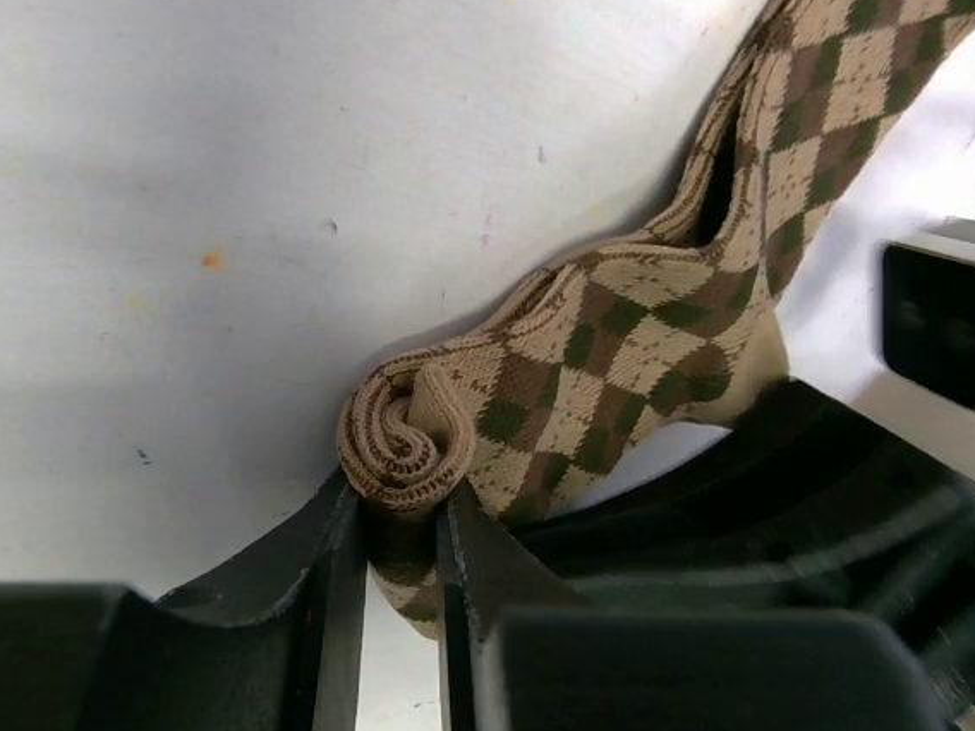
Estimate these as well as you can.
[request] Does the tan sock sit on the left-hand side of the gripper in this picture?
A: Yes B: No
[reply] B
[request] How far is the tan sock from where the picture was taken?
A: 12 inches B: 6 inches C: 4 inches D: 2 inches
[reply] B
